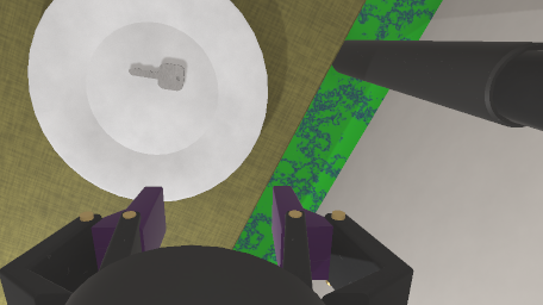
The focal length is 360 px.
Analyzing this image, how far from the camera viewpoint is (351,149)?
3.545 feet

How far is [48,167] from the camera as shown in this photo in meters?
0.395

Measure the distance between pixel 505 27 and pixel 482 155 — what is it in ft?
0.876

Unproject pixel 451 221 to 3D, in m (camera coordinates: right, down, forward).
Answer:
(0.299, 0.115, 0.629)

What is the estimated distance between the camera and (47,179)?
39.9cm

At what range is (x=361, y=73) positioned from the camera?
783mm

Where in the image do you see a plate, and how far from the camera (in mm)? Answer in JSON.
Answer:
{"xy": [132, 111], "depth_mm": 383}

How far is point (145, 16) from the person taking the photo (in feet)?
1.165

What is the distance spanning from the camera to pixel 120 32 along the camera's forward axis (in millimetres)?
358

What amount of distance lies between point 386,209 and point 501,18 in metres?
0.432

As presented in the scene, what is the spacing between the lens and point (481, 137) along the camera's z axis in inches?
25.69

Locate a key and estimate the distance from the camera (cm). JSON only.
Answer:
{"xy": [163, 75], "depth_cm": 37.2}

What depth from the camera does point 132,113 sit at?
384 mm

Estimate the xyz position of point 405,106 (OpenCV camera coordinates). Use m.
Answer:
(0.326, -0.112, 0.922)
